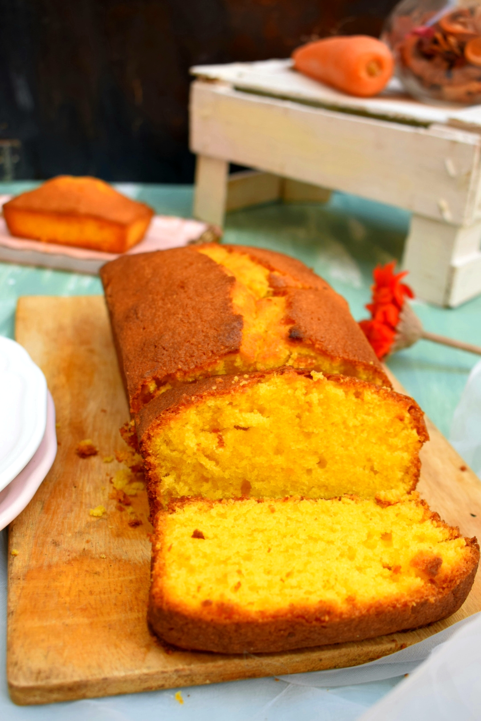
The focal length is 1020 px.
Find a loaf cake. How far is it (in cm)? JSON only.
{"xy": [226, 317], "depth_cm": 45.7}
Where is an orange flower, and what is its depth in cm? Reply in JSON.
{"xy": [385, 308], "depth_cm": 54.2}
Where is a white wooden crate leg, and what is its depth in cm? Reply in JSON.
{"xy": [210, 189], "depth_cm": 74.9}
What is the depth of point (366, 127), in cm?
63.4
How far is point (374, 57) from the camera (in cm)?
64.2
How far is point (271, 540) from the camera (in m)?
0.40
